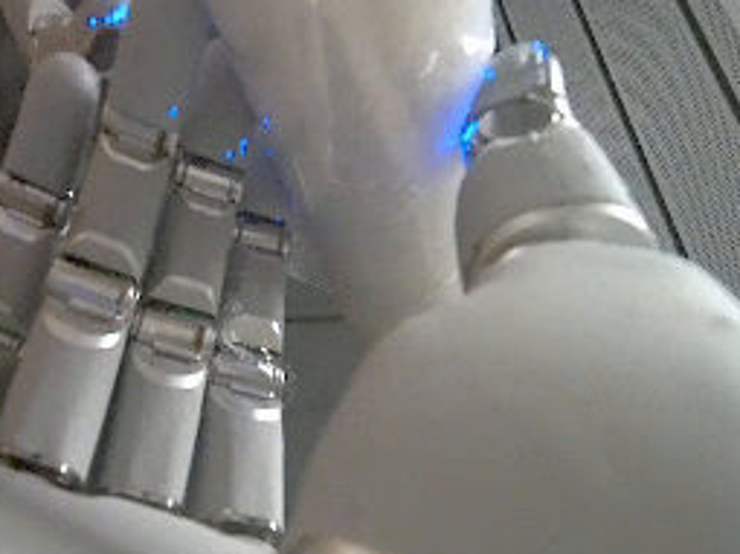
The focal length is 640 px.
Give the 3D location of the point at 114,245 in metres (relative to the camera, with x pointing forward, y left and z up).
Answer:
(0.102, 0.042, 0.005)

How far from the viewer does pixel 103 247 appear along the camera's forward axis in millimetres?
101

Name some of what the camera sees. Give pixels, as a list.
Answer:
- roll [320,10]

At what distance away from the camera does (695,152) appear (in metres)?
1.427

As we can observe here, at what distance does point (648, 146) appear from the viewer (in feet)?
4.910

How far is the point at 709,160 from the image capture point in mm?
1408

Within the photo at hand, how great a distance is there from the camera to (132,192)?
0.106m

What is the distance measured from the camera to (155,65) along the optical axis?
11.0 cm

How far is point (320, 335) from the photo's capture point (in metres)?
0.666

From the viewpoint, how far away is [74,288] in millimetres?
96

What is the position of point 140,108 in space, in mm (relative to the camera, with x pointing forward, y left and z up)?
(109, 40, 27)
